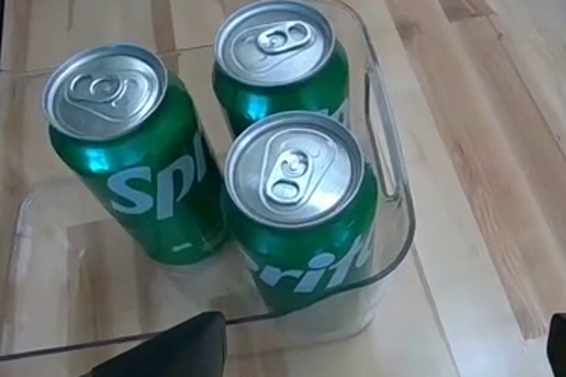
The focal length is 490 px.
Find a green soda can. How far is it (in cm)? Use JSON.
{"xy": [301, 186], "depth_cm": 18.7}
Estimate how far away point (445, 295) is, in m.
0.300
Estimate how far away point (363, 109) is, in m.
0.365
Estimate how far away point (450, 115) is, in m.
0.360
